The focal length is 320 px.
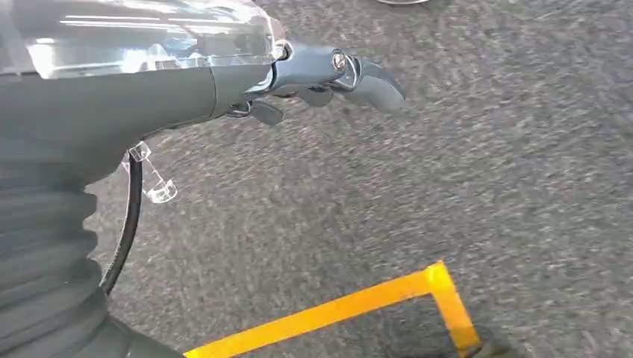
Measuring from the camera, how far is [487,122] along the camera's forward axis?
0.443 meters

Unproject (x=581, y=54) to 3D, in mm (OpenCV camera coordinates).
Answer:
(347, -170, 424)

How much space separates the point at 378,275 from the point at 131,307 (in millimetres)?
441

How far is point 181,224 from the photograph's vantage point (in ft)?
1.829

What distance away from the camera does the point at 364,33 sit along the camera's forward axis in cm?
51.4

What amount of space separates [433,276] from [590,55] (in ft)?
1.186

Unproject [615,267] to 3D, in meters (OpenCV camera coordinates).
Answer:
(0.350, 0.104, 0.377)

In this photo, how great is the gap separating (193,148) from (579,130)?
589 millimetres

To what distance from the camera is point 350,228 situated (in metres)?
0.474

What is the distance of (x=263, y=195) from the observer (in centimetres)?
52.2

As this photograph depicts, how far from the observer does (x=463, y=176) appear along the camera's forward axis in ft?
1.446

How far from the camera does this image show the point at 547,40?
43.7 centimetres

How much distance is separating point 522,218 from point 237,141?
44.7 cm

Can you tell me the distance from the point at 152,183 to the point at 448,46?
1.818 feet

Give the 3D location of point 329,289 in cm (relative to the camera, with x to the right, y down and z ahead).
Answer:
(1.1, 16.0, 46.8)

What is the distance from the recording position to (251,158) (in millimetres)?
539

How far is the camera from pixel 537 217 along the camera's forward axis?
408 millimetres

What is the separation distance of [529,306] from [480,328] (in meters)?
0.066

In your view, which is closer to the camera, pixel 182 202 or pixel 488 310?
pixel 488 310

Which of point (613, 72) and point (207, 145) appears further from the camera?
point (207, 145)
